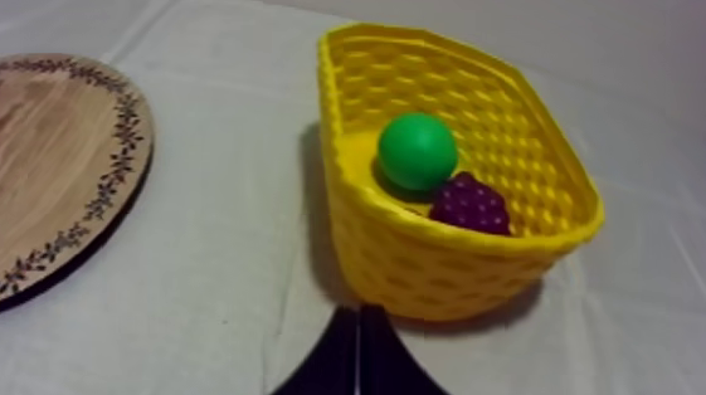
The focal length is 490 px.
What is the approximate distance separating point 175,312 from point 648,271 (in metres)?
0.417

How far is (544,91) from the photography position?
61.2 centimetres

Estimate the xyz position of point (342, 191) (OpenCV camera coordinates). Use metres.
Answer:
(-0.005, -0.003, 0.258)

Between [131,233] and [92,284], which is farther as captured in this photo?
[131,233]

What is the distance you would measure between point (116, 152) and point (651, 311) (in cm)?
47.5

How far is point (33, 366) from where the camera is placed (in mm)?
232

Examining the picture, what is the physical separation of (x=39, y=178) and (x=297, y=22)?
0.373 meters

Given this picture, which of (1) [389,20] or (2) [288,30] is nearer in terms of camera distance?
(2) [288,30]

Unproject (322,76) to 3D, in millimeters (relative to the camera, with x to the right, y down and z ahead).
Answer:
(-20, -79, 313)

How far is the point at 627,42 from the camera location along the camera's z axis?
0.606 m

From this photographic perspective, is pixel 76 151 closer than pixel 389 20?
Yes

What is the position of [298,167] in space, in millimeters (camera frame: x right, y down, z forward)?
(-44, -24, 400)

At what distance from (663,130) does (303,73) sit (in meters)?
0.555

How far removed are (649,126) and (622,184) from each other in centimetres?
21.9

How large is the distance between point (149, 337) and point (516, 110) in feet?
1.080

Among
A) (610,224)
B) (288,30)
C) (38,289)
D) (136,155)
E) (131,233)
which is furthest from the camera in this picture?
(288,30)

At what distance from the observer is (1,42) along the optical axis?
44.4cm

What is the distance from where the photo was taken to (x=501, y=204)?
35.6 centimetres

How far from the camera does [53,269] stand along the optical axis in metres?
0.268

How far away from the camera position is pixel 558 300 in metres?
0.359

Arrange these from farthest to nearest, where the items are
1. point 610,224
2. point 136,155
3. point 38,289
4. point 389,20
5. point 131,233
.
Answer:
point 389,20, point 610,224, point 136,155, point 131,233, point 38,289

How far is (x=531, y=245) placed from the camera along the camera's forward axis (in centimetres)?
24.3

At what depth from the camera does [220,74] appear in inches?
18.53
